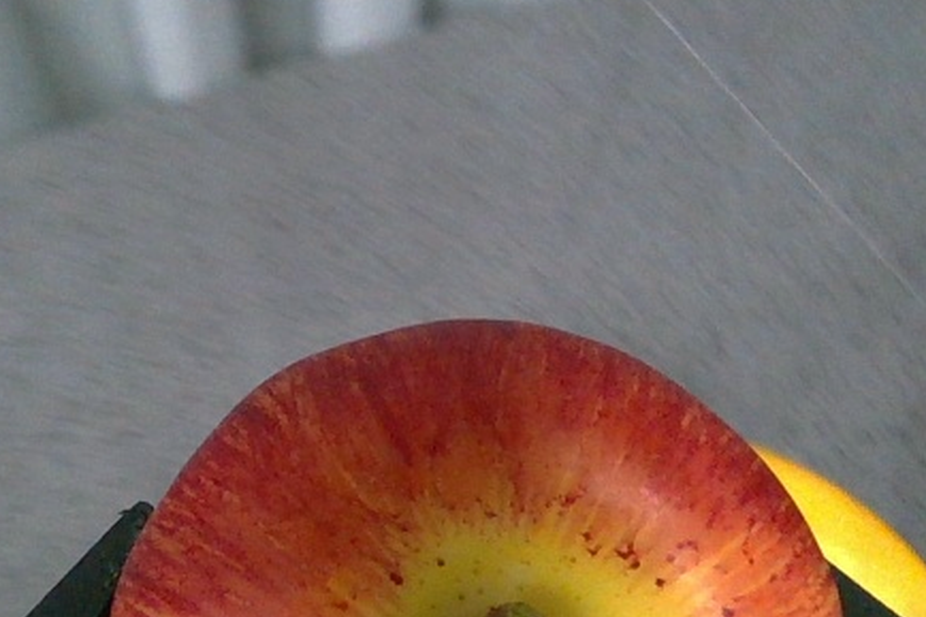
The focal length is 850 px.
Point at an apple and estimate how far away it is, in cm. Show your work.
Position in the image: (470, 583)
Edge pixels: (120, 579), (833, 579)
Size in the image = 833 − 120 = 713 px
Actual size ≈ 5.8 cm
Distance from the camera = focal length × actual size / size in the image = 850 × 5.8 / 713 = 6.9 cm
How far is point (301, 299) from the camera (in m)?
0.28
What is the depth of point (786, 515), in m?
0.07
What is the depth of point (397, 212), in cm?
30.2
